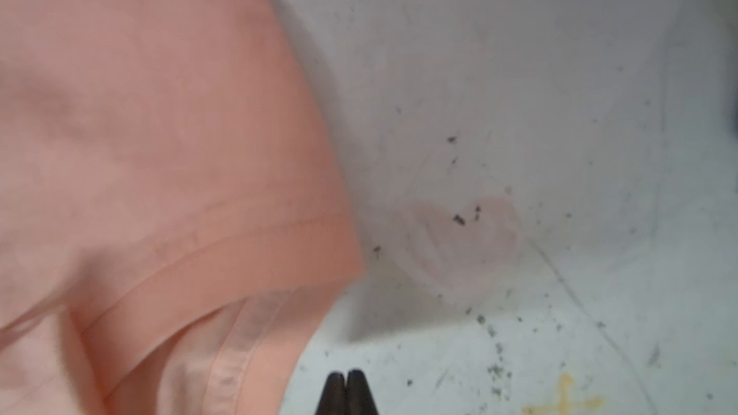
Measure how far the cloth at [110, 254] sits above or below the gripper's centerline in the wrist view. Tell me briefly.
Approximately 3.3 cm up.

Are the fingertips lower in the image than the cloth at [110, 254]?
Yes.

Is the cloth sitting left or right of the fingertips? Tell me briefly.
Left, as far as I can tell.

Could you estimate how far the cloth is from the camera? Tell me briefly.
9.1 cm or so.

